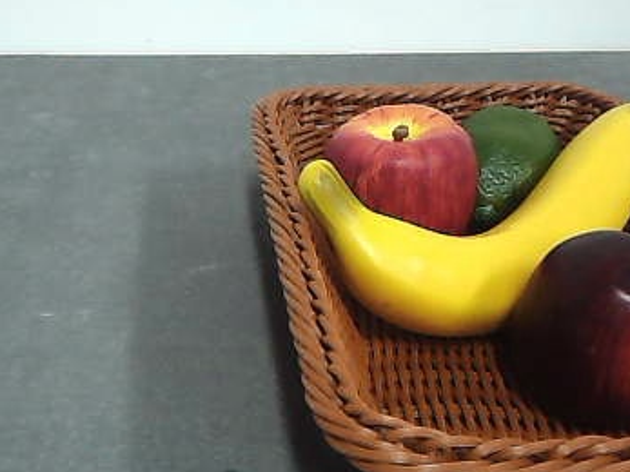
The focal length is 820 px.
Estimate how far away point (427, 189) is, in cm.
33.7
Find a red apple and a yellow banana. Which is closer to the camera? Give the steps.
Red apple: pixel (407, 158), depth ≈ 33.9 cm
Yellow banana: pixel (423, 280), depth ≈ 30.6 cm
Depths: 30.6 < 33.9
Answer: yellow banana
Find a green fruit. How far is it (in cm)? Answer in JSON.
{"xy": [516, 144], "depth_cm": 38.3}
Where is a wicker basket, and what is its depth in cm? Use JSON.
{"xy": [467, 462], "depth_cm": 20.9}
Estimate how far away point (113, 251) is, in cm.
41.4
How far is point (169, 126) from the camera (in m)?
0.56
